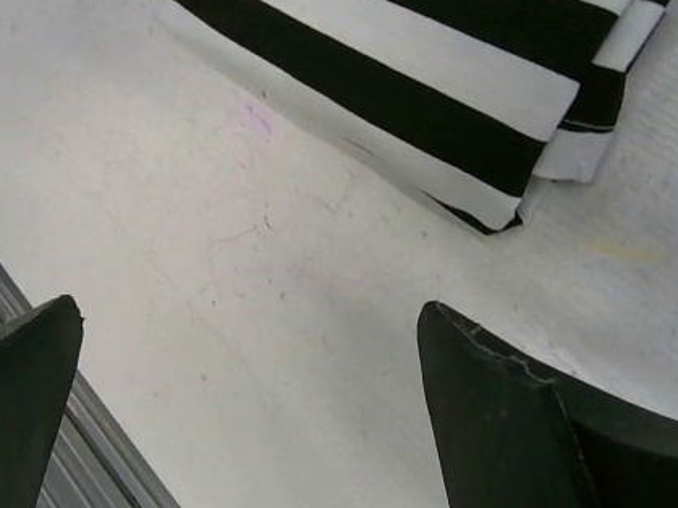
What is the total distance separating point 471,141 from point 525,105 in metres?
0.02

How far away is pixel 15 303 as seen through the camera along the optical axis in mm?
394

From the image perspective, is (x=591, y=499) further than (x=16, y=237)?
No

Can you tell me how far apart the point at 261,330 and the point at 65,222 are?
15.2cm

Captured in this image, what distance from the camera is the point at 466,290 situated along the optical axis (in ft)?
0.79

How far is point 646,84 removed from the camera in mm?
206

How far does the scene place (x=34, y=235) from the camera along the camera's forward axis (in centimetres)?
37.5

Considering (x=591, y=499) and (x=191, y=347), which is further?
(x=191, y=347)

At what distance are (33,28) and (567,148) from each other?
0.32 m

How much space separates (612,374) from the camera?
0.712 ft

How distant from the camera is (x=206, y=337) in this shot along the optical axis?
12.12 inches

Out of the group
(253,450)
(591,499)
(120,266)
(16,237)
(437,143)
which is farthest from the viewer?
(16,237)

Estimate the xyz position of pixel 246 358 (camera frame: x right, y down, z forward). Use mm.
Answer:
(-44, 49, 296)

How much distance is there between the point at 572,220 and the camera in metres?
0.22

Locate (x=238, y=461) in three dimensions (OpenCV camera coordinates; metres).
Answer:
(-0.049, 0.100, 0.302)

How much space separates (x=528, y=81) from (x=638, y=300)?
7.9cm

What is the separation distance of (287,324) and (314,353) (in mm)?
18

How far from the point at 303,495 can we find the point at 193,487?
0.227 ft

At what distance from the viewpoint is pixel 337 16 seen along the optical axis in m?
0.23

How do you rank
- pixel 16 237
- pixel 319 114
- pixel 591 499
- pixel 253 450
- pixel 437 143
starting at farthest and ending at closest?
pixel 16 237 > pixel 253 450 > pixel 319 114 > pixel 437 143 > pixel 591 499

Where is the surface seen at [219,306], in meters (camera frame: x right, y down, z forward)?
(-0.058, 0.025, 0.302)

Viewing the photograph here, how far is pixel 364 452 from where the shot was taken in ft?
0.88
